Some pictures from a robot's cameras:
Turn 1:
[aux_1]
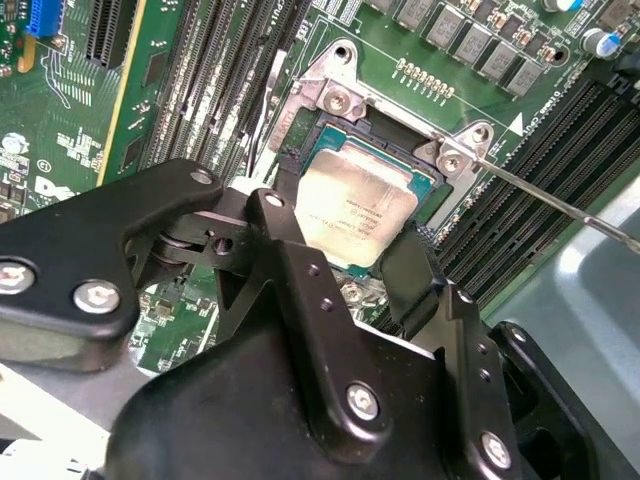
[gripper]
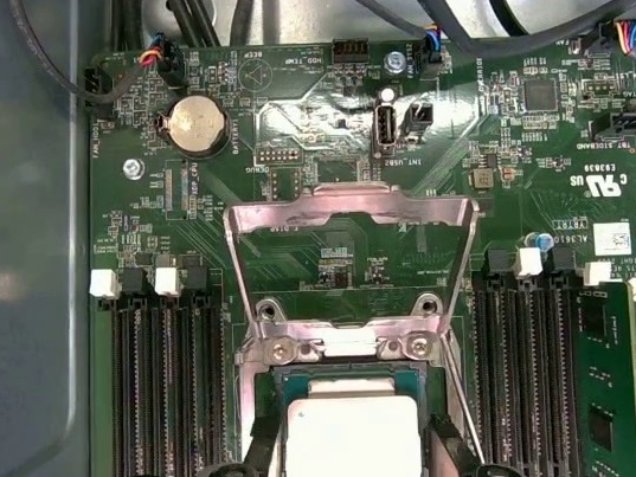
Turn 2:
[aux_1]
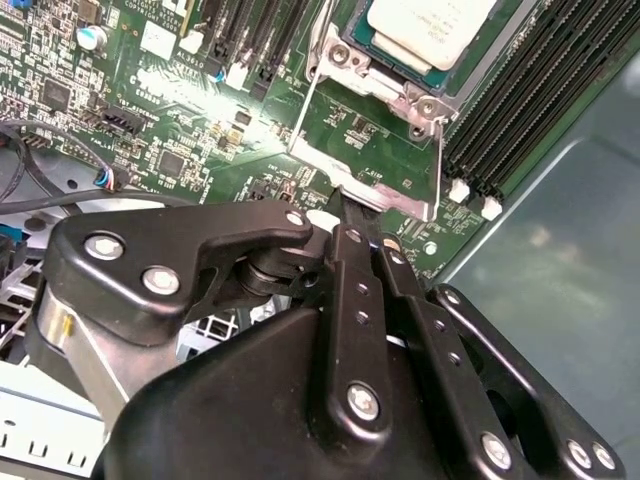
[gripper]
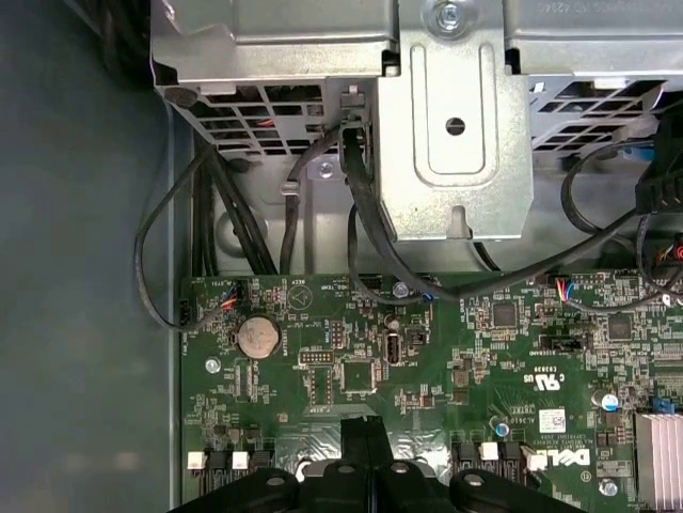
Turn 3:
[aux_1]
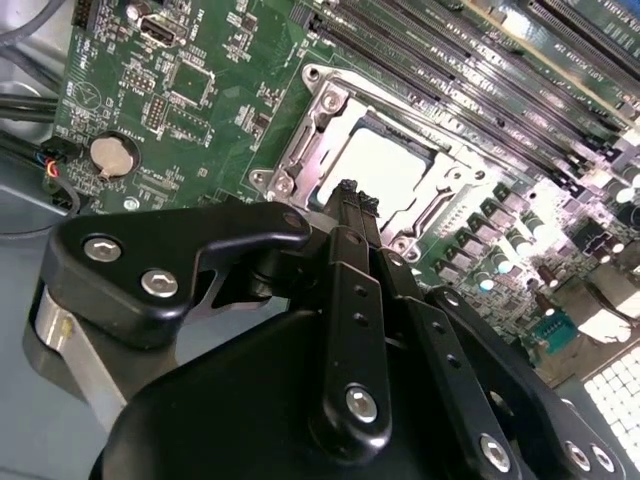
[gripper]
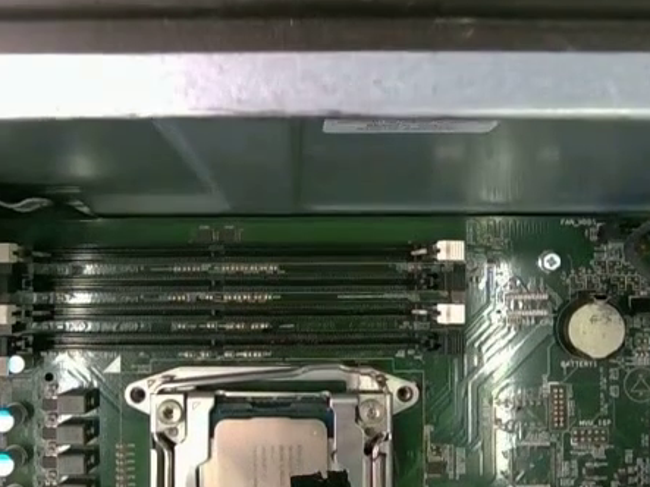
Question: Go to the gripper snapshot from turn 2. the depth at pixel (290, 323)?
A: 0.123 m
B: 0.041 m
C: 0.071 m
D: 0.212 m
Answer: D

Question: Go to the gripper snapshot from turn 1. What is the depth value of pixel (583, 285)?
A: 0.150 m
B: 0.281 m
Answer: A

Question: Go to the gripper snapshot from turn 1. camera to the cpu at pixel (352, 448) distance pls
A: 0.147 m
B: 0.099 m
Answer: A

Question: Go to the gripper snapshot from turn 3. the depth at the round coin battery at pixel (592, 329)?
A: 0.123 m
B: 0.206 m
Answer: B

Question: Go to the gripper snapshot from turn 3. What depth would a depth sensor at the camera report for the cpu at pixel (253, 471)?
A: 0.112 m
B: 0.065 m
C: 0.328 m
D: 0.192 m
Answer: D

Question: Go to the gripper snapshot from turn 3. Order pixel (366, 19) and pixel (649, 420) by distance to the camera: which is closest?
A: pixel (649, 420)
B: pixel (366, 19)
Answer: B

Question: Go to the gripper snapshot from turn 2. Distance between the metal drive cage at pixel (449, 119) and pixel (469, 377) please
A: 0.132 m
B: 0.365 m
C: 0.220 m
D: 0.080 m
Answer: A

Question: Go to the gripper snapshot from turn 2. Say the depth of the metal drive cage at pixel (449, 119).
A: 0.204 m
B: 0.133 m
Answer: B

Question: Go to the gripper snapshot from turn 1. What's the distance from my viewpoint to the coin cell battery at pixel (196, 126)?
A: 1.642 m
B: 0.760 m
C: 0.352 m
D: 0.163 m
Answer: D

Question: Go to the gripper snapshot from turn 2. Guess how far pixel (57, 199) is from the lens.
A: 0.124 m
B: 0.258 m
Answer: A

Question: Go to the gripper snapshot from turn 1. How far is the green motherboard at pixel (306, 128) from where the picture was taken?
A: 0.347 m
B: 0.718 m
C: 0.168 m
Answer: C

